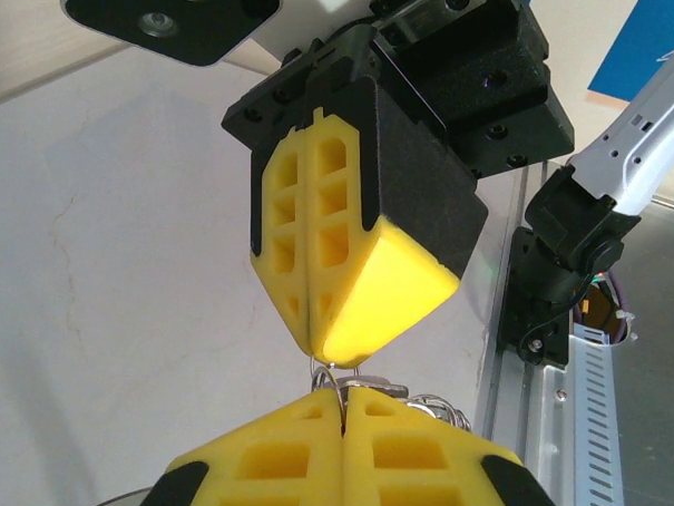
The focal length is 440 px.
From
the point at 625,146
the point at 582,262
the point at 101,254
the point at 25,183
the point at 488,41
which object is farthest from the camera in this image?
the point at 25,183

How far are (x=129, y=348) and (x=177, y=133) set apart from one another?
1.148 feet

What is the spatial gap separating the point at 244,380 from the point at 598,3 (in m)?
0.632

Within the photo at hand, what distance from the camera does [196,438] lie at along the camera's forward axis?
33.8 cm

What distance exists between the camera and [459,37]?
11.9 cm

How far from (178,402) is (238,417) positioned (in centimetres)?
5.0

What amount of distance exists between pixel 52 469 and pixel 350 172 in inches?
13.28

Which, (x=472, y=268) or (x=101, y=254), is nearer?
(x=101, y=254)

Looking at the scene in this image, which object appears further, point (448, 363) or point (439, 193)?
point (448, 363)

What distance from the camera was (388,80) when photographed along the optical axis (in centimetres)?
11.9

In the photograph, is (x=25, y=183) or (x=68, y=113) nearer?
(x=25, y=183)

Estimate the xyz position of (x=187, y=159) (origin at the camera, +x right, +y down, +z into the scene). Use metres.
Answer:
(-0.198, -0.123, 0.580)

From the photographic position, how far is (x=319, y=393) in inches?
3.42

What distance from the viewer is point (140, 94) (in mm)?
680

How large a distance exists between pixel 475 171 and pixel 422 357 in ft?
0.990

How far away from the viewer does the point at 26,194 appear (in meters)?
0.494

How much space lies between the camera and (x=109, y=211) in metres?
0.495

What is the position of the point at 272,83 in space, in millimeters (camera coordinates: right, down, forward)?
(-21, -56, 143)

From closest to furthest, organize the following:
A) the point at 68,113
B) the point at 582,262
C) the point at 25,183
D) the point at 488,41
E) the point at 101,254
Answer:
the point at 488,41 → the point at 582,262 → the point at 101,254 → the point at 25,183 → the point at 68,113

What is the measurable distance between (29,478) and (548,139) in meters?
0.380

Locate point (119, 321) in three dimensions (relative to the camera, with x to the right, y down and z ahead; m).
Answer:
(-0.199, 0.063, 0.400)

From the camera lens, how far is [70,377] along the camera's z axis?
35.8 cm

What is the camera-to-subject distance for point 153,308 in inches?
16.30
